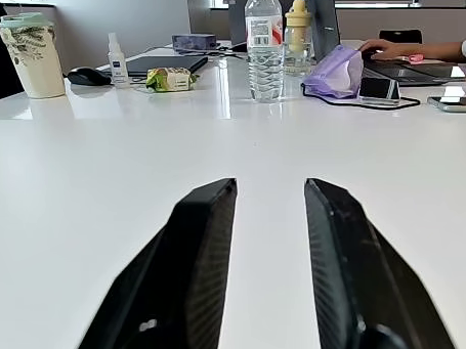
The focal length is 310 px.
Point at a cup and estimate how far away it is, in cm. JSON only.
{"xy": [33, 54], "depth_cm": 56.9}
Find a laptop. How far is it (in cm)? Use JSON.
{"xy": [324, 13], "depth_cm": 76.6}
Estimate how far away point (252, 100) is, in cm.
64.0
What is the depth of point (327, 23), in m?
0.762
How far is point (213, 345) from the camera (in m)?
0.069
